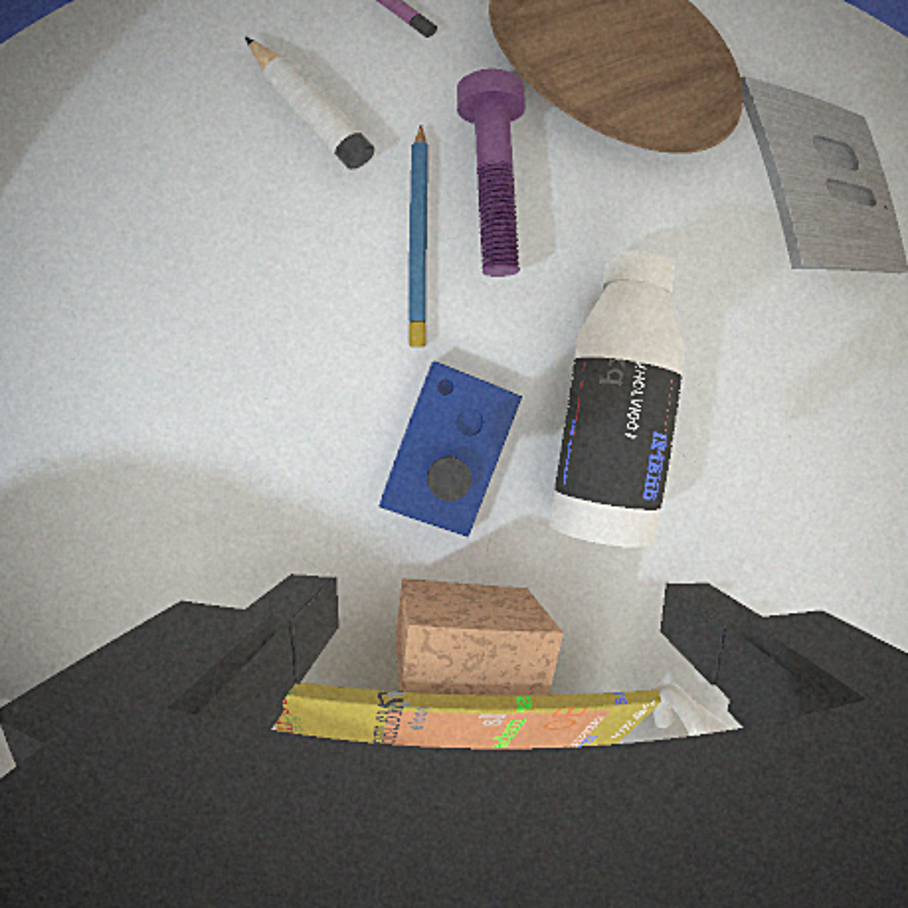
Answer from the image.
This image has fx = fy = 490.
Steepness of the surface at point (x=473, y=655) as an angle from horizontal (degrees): 0
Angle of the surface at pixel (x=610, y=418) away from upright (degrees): 52
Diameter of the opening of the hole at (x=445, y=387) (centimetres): 0.7
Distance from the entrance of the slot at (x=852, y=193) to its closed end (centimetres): 0.5
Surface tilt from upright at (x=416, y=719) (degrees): 61
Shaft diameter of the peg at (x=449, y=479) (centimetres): 1.8
